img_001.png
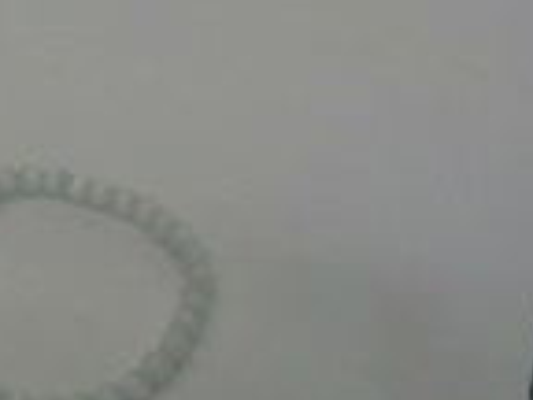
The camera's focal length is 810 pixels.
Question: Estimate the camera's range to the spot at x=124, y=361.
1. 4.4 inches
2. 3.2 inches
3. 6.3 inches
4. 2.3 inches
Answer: 3. 6.3 inches

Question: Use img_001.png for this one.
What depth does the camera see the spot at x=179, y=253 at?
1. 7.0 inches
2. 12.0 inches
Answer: 1. 7.0 inches

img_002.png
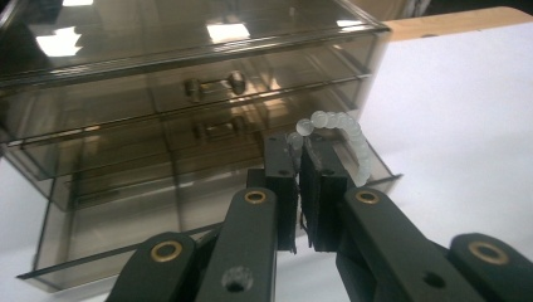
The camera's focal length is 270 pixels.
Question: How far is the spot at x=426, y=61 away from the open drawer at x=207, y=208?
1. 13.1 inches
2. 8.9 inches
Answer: 1. 13.1 inches

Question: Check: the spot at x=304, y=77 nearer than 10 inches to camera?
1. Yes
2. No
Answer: 1. Yes

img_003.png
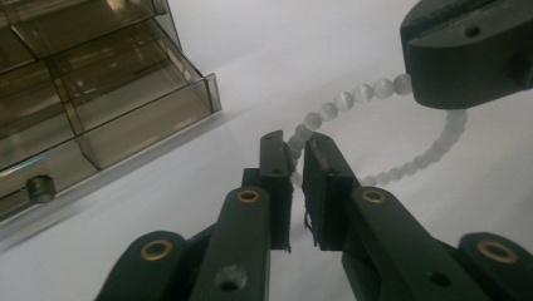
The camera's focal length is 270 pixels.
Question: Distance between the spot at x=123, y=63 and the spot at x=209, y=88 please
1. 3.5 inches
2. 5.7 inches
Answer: 1. 3.5 inches

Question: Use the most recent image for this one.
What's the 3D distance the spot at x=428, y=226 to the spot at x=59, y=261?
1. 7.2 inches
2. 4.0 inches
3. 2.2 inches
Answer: 1. 7.2 inches

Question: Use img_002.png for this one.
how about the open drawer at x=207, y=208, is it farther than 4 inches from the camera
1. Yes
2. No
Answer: 1. Yes

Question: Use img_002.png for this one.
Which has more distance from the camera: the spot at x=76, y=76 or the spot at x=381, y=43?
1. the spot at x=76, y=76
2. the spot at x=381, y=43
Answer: 2. the spot at x=381, y=43

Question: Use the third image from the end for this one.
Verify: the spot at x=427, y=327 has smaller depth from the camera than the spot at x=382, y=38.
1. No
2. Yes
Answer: 2. Yes

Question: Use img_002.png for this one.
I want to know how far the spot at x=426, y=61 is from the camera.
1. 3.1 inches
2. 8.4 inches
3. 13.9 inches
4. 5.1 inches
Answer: 3. 13.9 inches

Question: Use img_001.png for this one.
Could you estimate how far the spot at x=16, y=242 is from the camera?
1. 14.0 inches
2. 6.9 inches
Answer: 2. 6.9 inches

